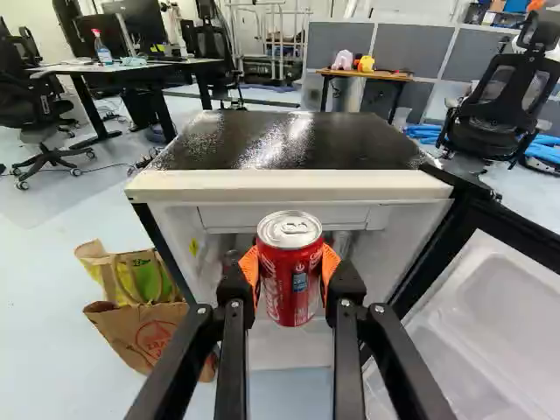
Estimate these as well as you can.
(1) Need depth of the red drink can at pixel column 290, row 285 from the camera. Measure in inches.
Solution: around 6.9 in
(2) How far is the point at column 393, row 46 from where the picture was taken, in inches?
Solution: around 94.6 in
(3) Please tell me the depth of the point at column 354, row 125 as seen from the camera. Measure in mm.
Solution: around 480 mm
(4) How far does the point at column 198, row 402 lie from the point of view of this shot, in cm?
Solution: around 71.2 cm
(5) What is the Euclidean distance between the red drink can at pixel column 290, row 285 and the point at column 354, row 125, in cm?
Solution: around 43.4 cm
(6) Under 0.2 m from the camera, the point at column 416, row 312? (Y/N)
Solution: N
